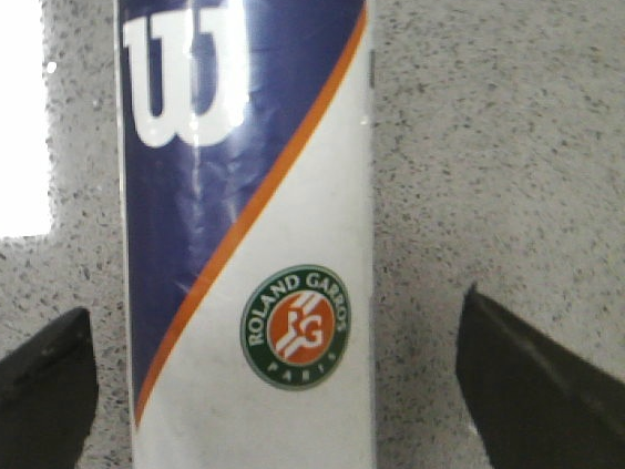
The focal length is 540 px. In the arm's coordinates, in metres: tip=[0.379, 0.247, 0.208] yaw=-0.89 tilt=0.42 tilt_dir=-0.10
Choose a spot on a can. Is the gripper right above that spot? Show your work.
Can: at (244, 33)
Going straight down, the gripper lands at: (265, 326)
Offset right in the image ≈ -0.003 m
Offset up in the image ≈ 0.066 m
Image right, in the arm's axes = (cos(yaw), sin(yaw)) = (cos(-0.89), sin(-0.89)) = (0.629, -0.777)
Image up, in the arm's axes = (-sin(yaw), cos(yaw)) = (0.777, 0.629)
Move = offset right × image right + offset up × image up = -0.003 × (0.629, -0.777) + 0.066 × (0.777, 0.629) = (0.049, 0.044) m
Goal = tip + move = (0.379, 0.247) + (0.049, 0.044) = (0.428, 0.291) m
Distance to move = √(0.049² + 0.044²) = 0.066 m
Lined up (within 0.02 m)? 0.066 ≥ 0.02, so no
